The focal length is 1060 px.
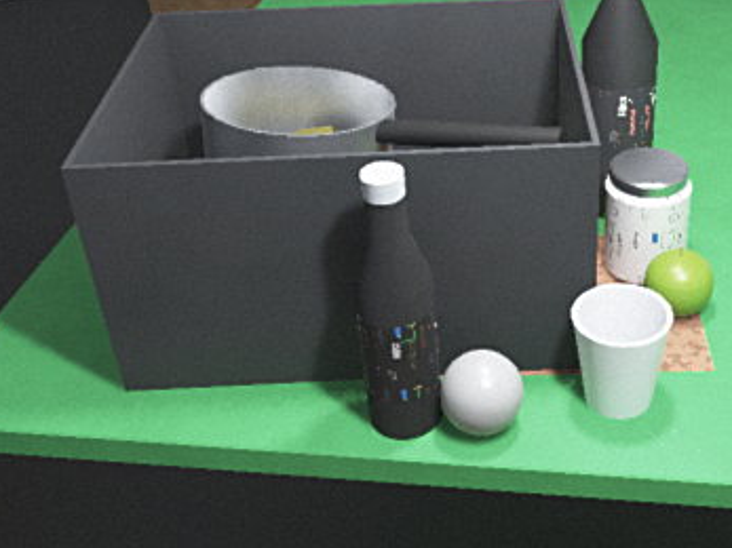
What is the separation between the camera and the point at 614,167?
3.108ft

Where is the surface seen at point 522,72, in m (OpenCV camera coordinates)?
(0.158, -0.206, 1.059)

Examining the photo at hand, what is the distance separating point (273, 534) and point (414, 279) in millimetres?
971

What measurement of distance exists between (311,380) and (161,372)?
0.124 metres

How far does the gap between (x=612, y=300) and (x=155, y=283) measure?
368 millimetres

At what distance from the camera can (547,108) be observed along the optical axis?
108.1 centimetres

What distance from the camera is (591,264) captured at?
32.94 inches

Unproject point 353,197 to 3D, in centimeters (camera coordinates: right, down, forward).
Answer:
(-0.9, -5.9, 81.3)

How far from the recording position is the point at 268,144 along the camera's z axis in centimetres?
88.6

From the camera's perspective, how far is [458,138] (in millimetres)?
872

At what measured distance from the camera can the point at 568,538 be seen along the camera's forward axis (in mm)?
1574

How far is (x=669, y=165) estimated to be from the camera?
94.1 cm

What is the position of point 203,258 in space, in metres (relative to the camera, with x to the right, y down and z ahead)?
(-0.125, -0.013, 0.856)

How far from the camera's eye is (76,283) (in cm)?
108.4

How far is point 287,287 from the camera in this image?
0.868 meters
